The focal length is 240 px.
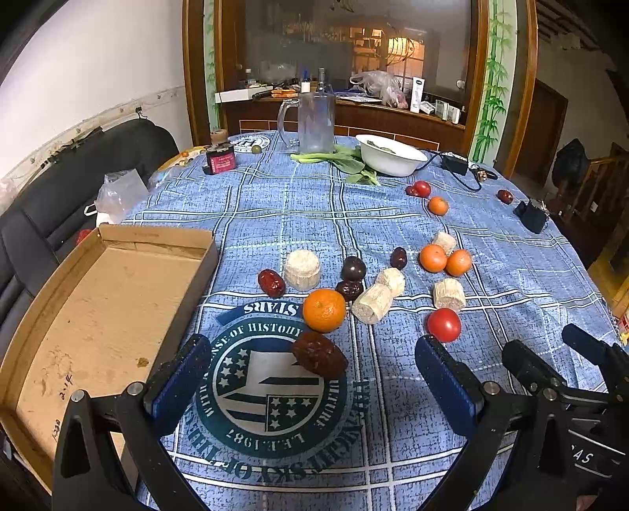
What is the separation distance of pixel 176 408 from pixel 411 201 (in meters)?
0.394

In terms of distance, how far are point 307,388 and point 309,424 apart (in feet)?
0.095

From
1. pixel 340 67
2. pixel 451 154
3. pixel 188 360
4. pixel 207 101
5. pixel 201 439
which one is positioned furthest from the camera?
pixel 207 101

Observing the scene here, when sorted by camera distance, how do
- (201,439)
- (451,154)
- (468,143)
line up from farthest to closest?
(468,143) → (451,154) → (201,439)

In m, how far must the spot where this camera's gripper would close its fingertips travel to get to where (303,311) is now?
0.064

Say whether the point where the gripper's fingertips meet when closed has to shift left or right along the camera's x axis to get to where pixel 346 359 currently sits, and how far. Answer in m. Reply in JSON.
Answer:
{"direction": "right", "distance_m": 0.024}

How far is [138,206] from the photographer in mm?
322

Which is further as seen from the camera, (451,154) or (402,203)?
(451,154)

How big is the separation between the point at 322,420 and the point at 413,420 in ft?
0.222

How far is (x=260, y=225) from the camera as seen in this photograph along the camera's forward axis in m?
0.301

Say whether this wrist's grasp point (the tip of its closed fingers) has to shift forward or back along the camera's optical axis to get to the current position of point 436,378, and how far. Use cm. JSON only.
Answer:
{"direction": "back", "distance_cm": 5.0}

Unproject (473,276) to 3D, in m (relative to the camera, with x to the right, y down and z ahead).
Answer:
(0.195, 0.015, 0.248)

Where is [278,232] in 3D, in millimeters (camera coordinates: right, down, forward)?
(-41, -39, 281)

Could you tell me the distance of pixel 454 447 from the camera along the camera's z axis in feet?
0.383

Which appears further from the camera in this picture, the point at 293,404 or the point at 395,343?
the point at 395,343

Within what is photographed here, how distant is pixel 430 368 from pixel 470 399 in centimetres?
3.1

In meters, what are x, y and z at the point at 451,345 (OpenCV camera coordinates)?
(0.126, 0.074, 0.187)

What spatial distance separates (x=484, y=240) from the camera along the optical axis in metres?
0.308

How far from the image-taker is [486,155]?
89.4 centimetres

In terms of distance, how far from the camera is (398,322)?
0.205 metres

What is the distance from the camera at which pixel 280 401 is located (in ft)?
0.505

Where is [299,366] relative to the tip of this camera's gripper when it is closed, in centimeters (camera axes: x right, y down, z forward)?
(-1.1, 4.4, 4.6)

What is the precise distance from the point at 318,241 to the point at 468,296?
183 millimetres

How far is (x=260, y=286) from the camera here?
8.74 inches

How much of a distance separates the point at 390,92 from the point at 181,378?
3.544 ft

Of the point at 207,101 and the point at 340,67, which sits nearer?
the point at 340,67

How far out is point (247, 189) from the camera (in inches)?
13.70
